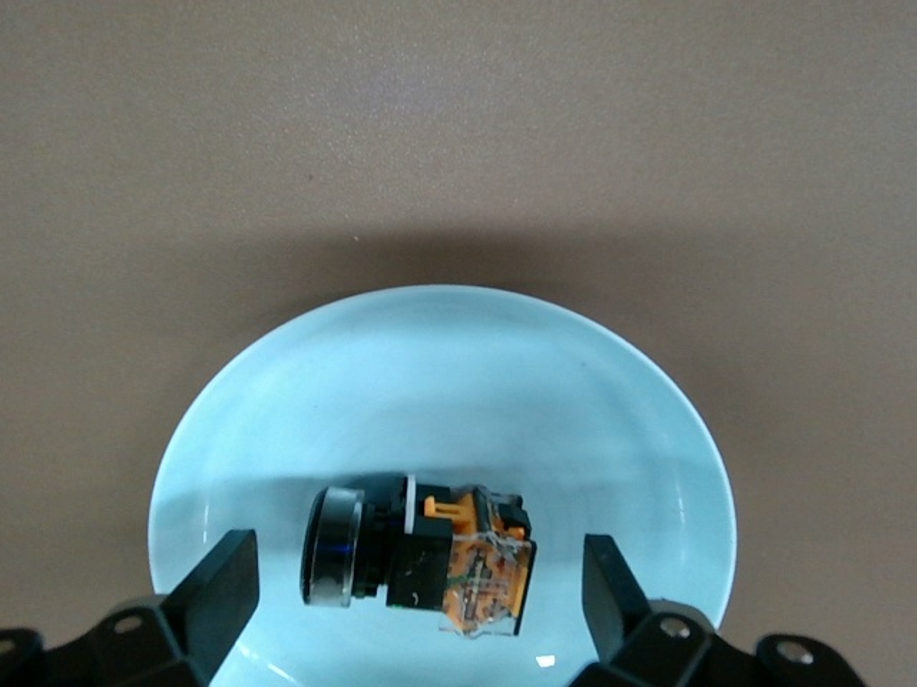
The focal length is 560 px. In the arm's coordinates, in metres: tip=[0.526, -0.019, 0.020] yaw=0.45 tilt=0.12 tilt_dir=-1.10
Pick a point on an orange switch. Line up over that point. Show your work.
Orange switch: pixel (423, 561)
Spot straight below the gripper: (425, 547)
Error right in the picture ≈ 0.000 m
Error up in the picture ≈ -0.001 m
Picture right, in the arm's axes = (cos(yaw), sin(yaw)) = (cos(0.45), sin(0.45)) = (0.900, 0.435)
Picture up, in the arm's axes = (-sin(yaw), cos(yaw)) = (-0.435, 0.900)
Move = error right * picture right + error up * picture up = 0.000 * (0.900, 0.435) + (-0.001) * (-0.435, 0.900) = (0.000, -0.001) m
Goal = tip + move = (0.526, -0.019) + (0.000, -0.001) = (0.526, -0.020) m
Length of the move = sqrt(0.000^2 + (-0.001)^2) = 0.001 m
Lined up before moving (within 0.02 m)? 0.001 < 0.02, so yes
